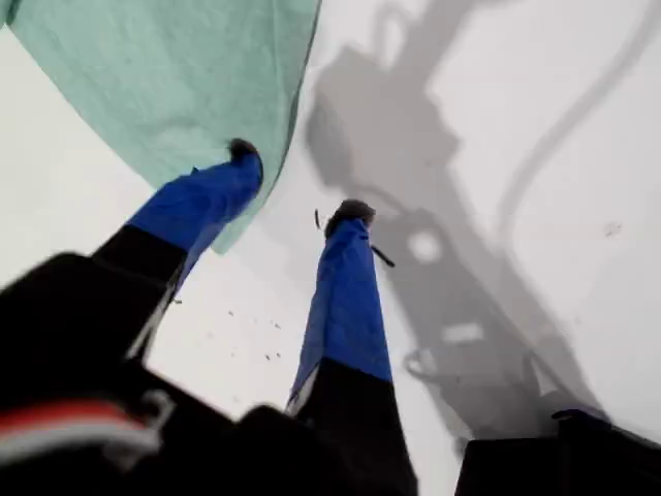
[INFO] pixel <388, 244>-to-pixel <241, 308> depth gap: 73 mm
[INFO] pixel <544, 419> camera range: 227 mm
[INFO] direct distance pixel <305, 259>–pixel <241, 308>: 66 mm
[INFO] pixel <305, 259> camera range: 265 mm
